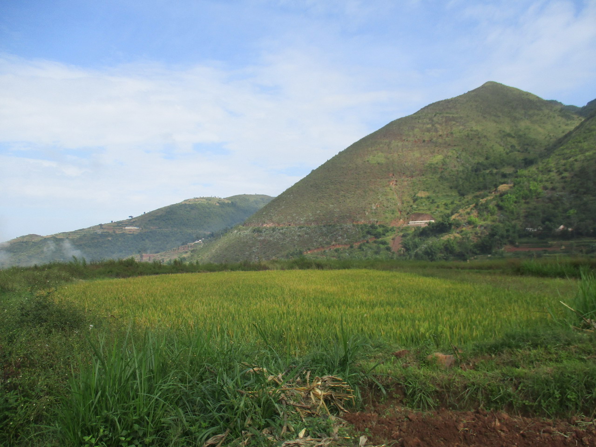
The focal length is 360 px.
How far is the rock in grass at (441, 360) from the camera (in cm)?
381.1
